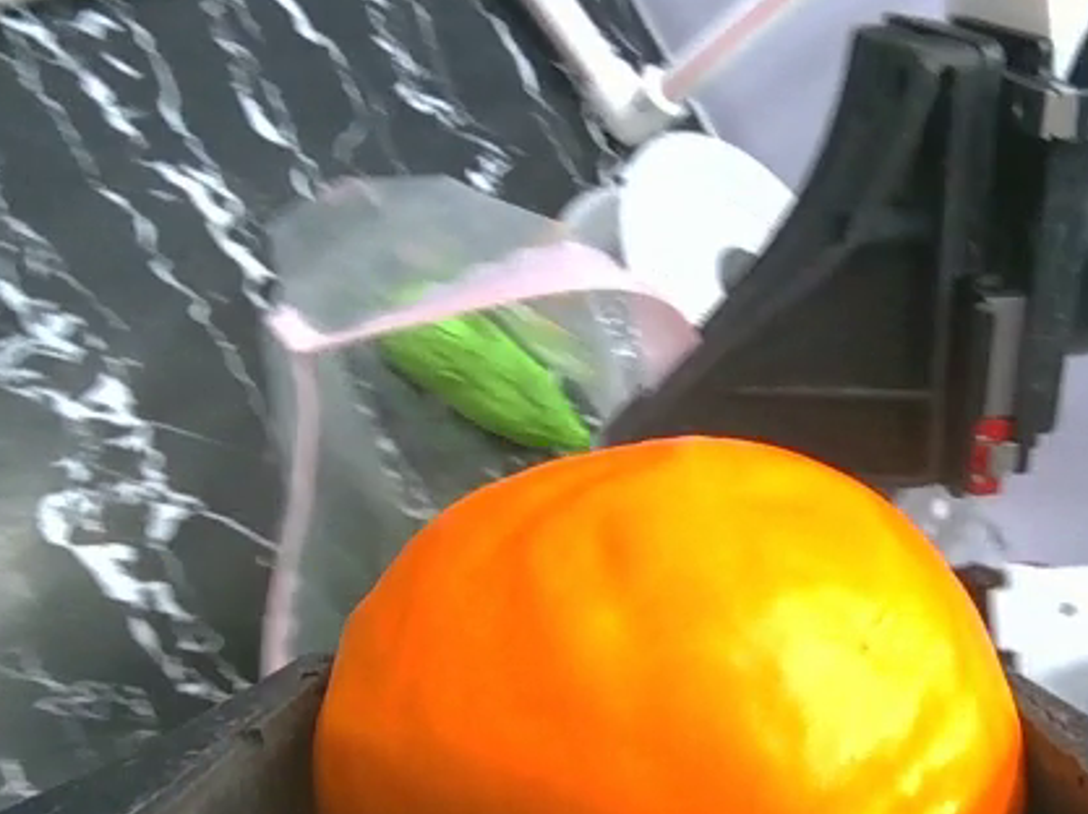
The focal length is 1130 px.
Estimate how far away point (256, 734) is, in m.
0.111
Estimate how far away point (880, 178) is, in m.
0.237
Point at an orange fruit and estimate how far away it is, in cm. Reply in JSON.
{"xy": [674, 776], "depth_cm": 9.8}
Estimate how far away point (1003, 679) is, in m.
0.123
